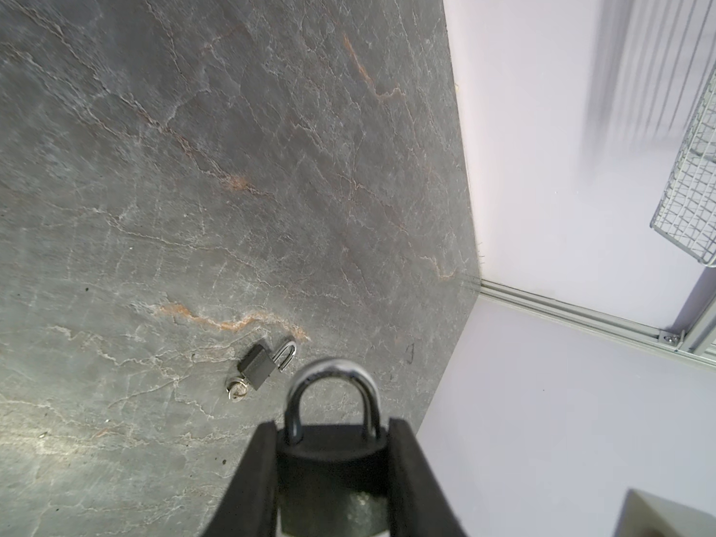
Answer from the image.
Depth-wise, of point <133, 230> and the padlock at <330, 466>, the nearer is the padlock at <330, 466>.
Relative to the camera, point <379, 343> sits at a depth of 49.9 centimeters.
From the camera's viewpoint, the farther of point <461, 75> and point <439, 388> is point <439, 388>.
